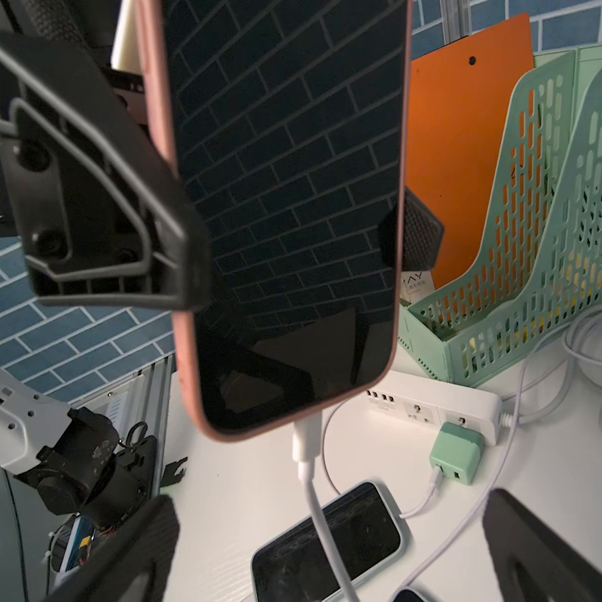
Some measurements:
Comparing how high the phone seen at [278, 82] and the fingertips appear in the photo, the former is higher.
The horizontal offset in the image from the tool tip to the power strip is 107 millimetres right.
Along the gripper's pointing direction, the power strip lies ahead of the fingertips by 229 millimetres.
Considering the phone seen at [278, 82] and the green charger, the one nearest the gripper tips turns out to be the phone.
